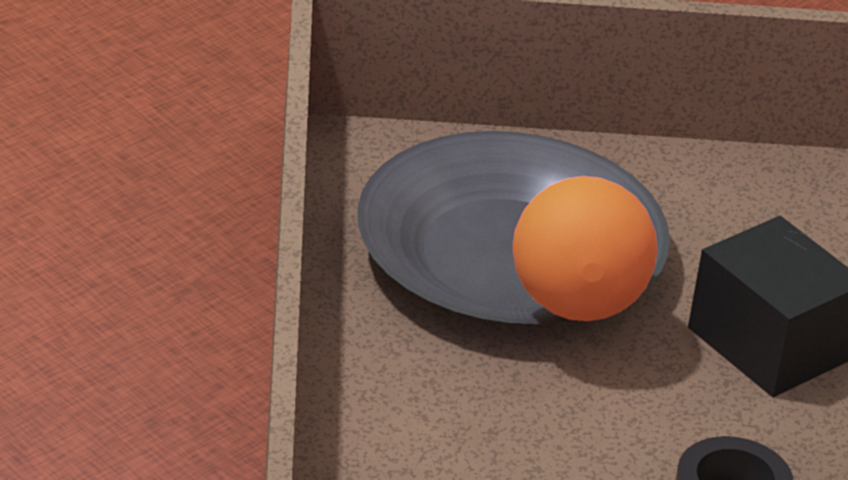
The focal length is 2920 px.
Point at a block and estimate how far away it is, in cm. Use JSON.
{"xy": [772, 305], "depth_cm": 123.3}
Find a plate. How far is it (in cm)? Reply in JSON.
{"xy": [472, 215], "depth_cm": 133.0}
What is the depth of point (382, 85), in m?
1.380
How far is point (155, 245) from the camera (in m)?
1.305
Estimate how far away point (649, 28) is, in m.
1.361
